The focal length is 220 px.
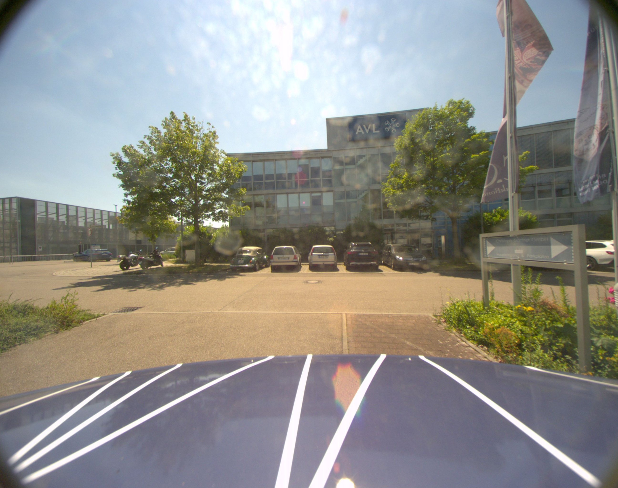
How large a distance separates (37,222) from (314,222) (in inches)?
1632

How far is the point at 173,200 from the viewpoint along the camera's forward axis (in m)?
14.8

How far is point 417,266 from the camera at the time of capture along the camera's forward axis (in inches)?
454

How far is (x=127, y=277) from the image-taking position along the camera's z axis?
1175cm

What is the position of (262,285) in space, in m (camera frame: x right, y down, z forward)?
(-2.04, 1.67, 9.23)

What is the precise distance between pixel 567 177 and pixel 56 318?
104 feet

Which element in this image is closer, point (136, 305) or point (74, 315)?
point (74, 315)

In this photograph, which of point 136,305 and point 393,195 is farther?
point 393,195

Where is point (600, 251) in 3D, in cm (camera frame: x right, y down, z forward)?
(1411, 23, 1055)

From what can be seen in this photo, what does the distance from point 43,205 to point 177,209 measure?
3602 centimetres

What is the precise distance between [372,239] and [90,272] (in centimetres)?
2010

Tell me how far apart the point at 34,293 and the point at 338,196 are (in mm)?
22061

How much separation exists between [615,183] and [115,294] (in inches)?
1572

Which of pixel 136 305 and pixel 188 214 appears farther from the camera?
pixel 188 214

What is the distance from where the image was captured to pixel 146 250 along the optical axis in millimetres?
34231

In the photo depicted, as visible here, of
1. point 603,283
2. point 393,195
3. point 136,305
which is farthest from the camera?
point 393,195

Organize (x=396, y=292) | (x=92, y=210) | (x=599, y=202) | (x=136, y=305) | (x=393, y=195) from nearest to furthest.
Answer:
(x=136, y=305) → (x=396, y=292) → (x=393, y=195) → (x=599, y=202) → (x=92, y=210)

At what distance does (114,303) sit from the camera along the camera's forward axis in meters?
6.62

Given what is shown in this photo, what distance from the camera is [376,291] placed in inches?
313

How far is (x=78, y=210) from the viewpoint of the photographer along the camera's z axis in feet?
120

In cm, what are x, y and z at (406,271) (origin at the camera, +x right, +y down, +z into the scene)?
(565, 145, 1278)

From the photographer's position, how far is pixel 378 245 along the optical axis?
59.5 ft

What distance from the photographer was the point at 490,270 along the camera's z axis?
3.49 meters
